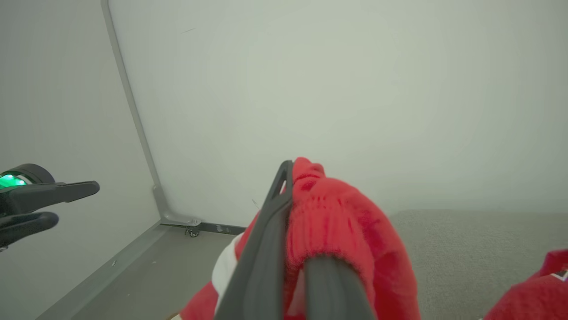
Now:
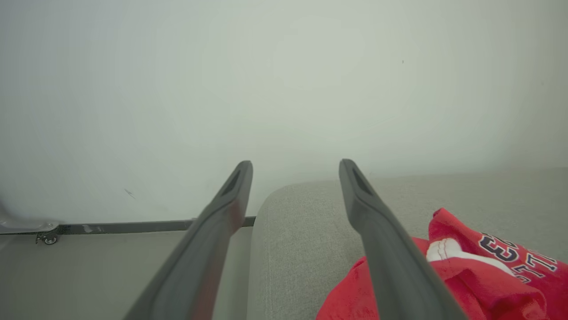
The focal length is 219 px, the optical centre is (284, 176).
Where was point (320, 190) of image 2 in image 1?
[446, 218]
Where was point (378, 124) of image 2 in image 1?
[514, 151]
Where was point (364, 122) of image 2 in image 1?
[496, 148]
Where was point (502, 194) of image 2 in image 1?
out of view
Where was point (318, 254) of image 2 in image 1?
[452, 280]
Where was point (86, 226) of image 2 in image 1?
[218, 226]
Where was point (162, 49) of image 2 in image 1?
[296, 90]
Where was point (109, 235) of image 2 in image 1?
[233, 236]
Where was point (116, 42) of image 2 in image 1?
[263, 87]
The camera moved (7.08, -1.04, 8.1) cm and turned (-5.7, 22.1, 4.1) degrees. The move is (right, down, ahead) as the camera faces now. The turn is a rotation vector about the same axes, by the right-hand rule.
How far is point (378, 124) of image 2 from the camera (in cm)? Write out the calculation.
In image 1: (514, 151)
Lens distortion: too large to triangulate
Depth by eye ~ 73.4 cm
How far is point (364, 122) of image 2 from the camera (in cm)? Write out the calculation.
In image 1: (496, 148)
Lens distortion: too large to triangulate
Depth by eye ~ 72.8 cm
